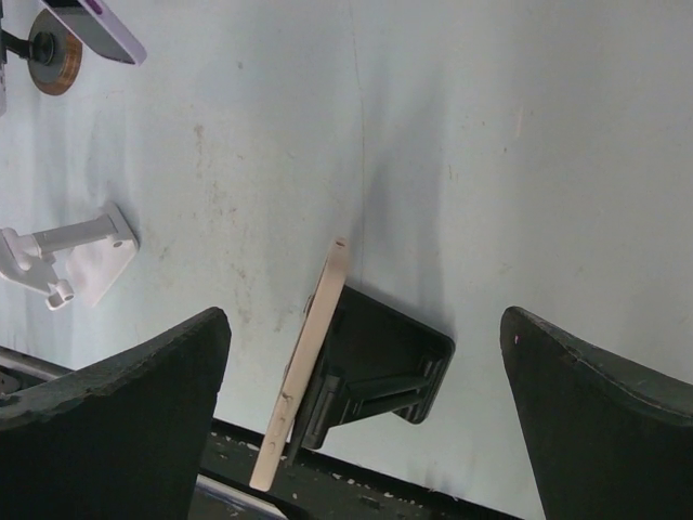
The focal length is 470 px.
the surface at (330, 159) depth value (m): 0.36
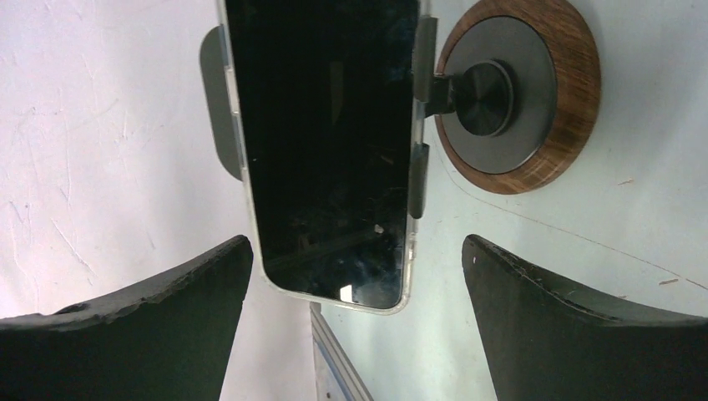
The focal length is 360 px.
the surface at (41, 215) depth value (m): 0.38
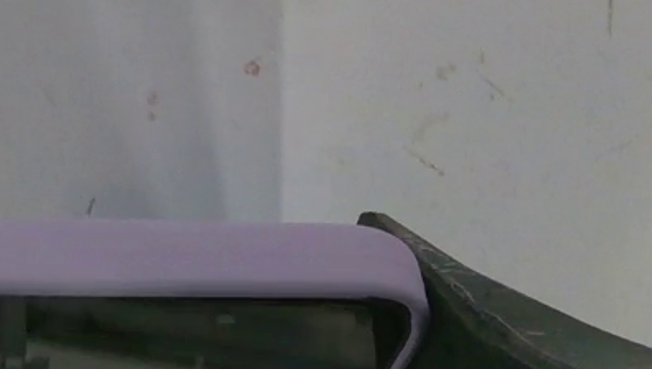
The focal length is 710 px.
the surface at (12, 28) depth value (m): 0.16
